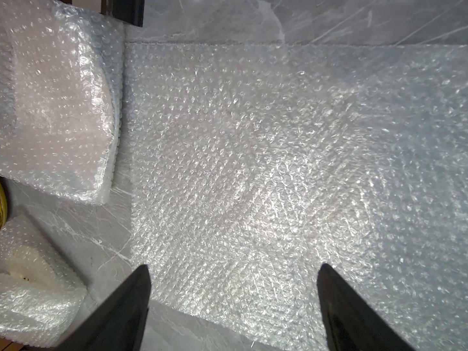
In this picture, the bubble wrap sheet located at (363, 159) is left of the gripper or right?
Answer:
right
Would moving the gripper 8 centimetres in its pointing direction leave it still before the bubble wrap sheet located at (363, 159)?
Answer:
yep
